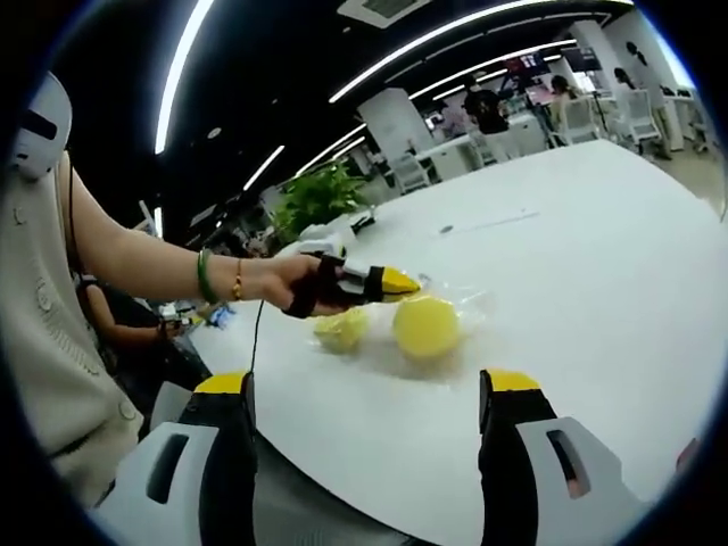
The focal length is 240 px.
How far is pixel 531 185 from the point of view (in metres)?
0.536

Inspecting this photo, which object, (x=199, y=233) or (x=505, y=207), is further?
(x=199, y=233)

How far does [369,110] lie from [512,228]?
5432mm

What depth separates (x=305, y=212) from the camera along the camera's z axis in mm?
809

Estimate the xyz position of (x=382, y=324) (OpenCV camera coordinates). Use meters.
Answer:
(0.029, 0.097, 0.409)

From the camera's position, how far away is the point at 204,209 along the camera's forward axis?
4520mm

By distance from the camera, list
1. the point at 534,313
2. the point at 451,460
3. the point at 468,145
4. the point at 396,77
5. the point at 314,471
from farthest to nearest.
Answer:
the point at 396,77 > the point at 468,145 > the point at 534,313 > the point at 314,471 > the point at 451,460

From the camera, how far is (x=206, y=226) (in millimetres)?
4626

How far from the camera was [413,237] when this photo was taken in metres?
0.677

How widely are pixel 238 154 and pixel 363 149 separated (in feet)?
8.912

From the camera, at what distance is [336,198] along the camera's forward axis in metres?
0.825

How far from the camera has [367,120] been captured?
4680mm

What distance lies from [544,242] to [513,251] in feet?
0.205

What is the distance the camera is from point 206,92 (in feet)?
5.900

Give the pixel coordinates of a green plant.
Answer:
(313, 200)

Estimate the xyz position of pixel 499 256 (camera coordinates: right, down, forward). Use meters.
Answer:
(0.238, -0.022, 0.380)

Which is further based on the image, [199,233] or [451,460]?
[199,233]

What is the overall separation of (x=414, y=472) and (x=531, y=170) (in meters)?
0.884

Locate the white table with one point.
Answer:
(592, 261)
